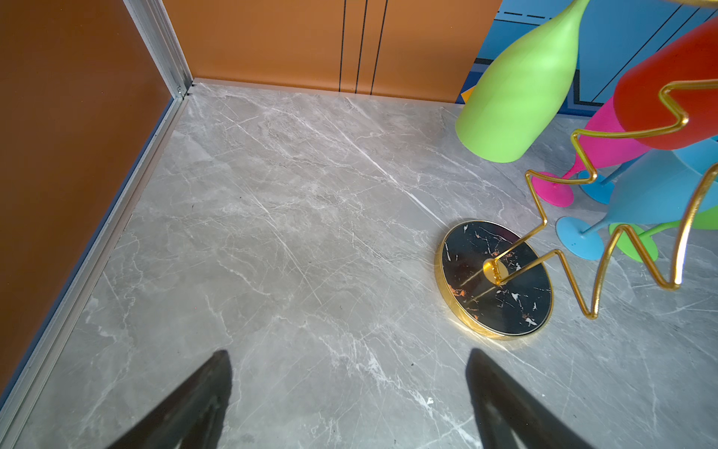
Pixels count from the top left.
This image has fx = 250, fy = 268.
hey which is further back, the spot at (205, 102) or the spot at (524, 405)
The spot at (205, 102)
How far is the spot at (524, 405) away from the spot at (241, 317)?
30.0 centimeters
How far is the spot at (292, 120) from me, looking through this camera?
48.2 centimeters
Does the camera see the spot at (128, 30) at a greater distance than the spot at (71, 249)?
Yes
